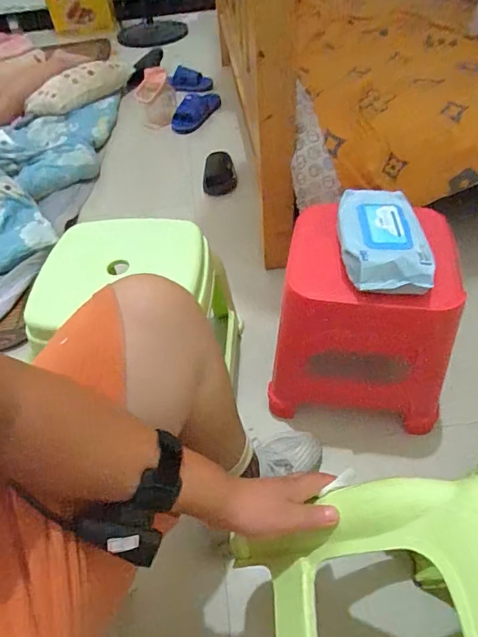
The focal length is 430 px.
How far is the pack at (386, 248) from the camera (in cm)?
61.1
